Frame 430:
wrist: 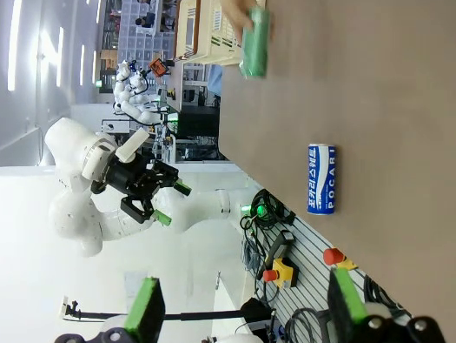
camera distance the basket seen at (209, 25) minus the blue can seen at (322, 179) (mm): 230
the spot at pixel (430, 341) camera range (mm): 78
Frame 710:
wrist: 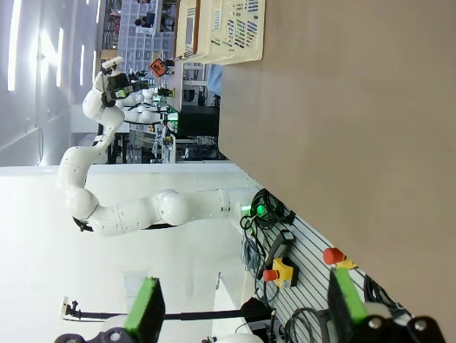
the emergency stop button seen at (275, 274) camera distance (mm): 944
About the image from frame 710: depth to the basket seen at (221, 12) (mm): 804
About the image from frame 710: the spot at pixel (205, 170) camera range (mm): 2109
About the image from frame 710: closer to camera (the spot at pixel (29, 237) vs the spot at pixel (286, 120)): spot at pixel (286, 120)
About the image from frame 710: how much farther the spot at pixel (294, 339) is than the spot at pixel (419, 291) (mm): 554
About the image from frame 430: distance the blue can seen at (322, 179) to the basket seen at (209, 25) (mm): 525
